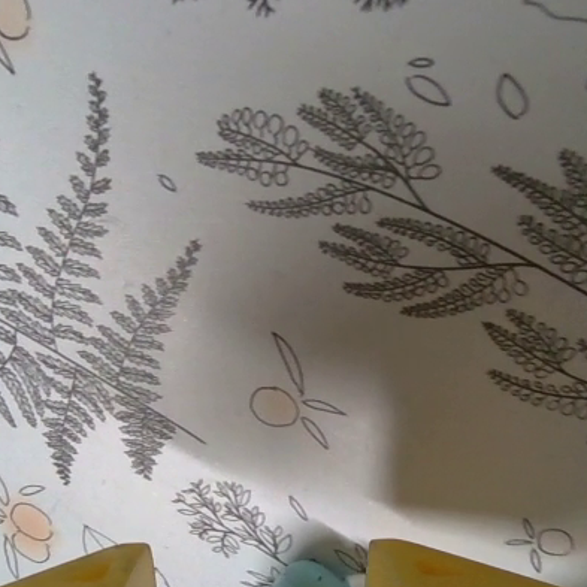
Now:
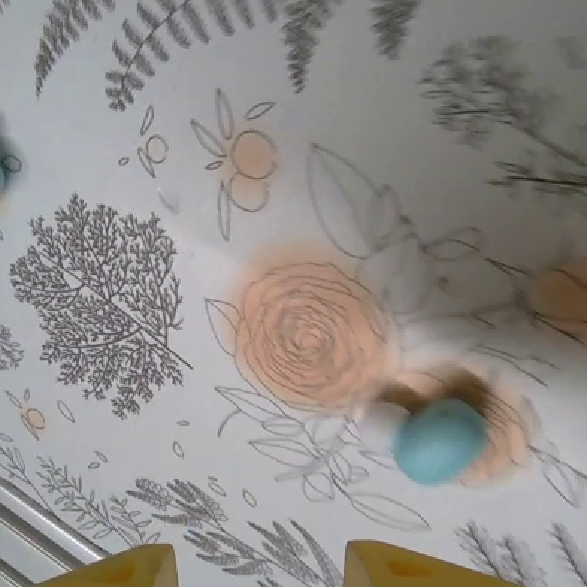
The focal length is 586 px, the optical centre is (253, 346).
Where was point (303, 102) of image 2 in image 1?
[71, 493]
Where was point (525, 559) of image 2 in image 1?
out of view
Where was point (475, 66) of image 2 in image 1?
[220, 500]
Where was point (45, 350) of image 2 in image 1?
out of view
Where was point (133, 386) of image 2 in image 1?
out of view
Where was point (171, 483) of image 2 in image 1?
out of view
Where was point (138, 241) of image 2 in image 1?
out of view
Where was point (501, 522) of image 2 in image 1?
out of view
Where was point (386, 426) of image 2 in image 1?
out of view
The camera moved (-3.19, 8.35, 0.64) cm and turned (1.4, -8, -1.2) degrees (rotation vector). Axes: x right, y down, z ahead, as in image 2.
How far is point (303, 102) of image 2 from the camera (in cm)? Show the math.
Same point in image 1: (71, 493)
Lens distortion: small
With the camera's turn undone = (71, 493) rotated by (-1.4, 8, 1.2) degrees = (154, 500)
Shift in y = 500 - 102 = 398 px
Pixels from centre = 500 - 346 = 154 px
Depth = (focal length · move down - pixels from centre · move ahead) / shift = (586 · 8.35 - 154 · 0.64) / 398 = (4893.1 - 98.56) / 398 = 4794.54 / 398 = 12.0 cm
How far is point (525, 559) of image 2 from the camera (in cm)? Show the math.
Same point in image 1: out of view, so can't triangulate
Depth by eye ≈ 13.9 cm
